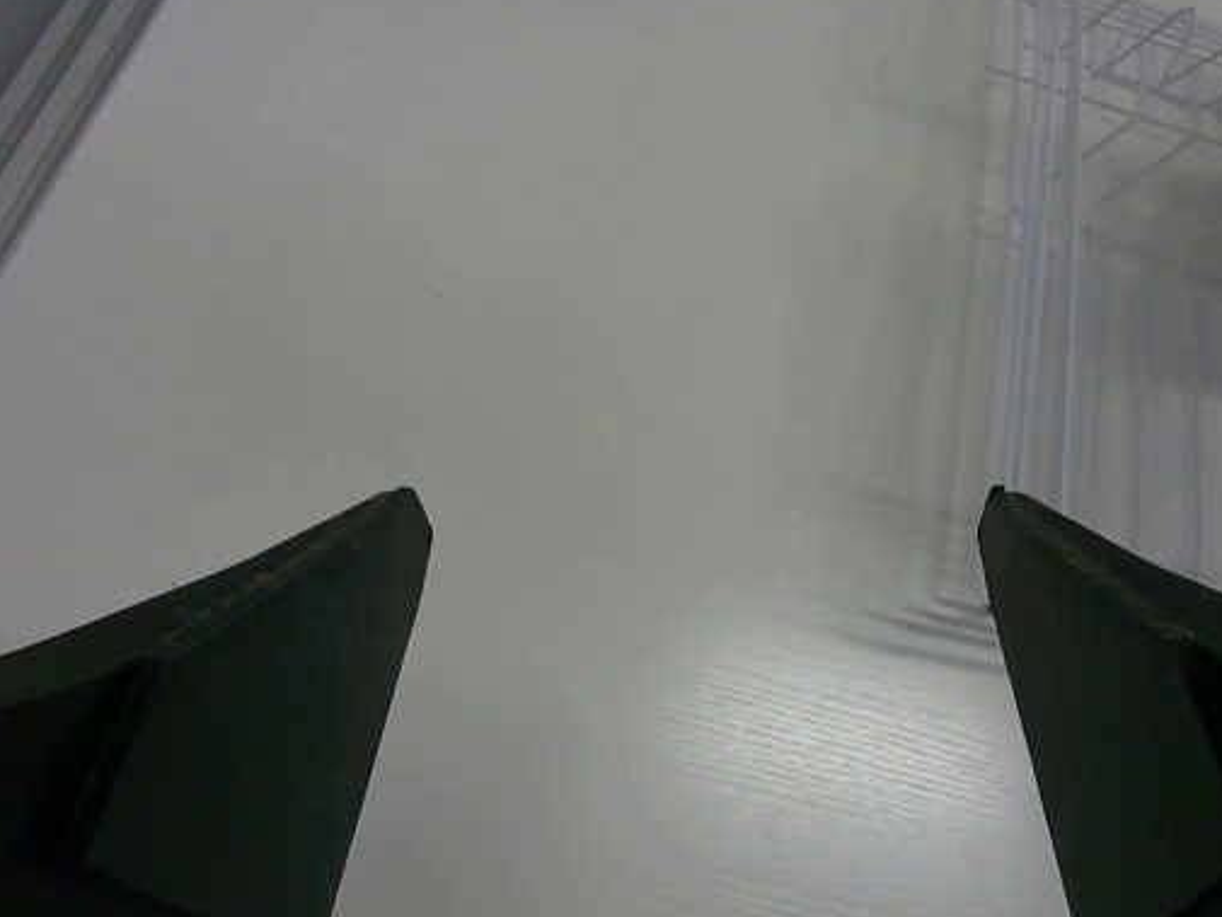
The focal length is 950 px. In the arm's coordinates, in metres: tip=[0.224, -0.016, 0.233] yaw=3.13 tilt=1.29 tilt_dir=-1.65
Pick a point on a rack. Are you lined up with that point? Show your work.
Rack: pixel (1075, 180)
Spot straight below the gripper: (583, 685)
Offset right in the image ≈ 0.244 m
Offset up in the image ≈ 0.262 m
Image right, in the arm's axes = (cos(yaw), sin(yaw)) = (cos(3.13), sin(3.13)) = (-1.000, 0.012)
Image up, in the arm's axes = (-sin(yaw), cos(yaw)) = (-0.012, -1.000)
Move = offset right * image right + offset up * image up = 0.244 * (-1.000, 0.012) + 0.262 * (-0.012, -1.000) = (-0.247, -0.259) m
New position = tip + move = (0.224, -0.016) + (-0.247, -0.259) = (-0.023, -0.275) m
Distance to move = sqrt((-0.247)^2 + (-0.259)^2) = 0.358 m
Lined up (within 0.02 m)? 0.358 >= 0.02, so no
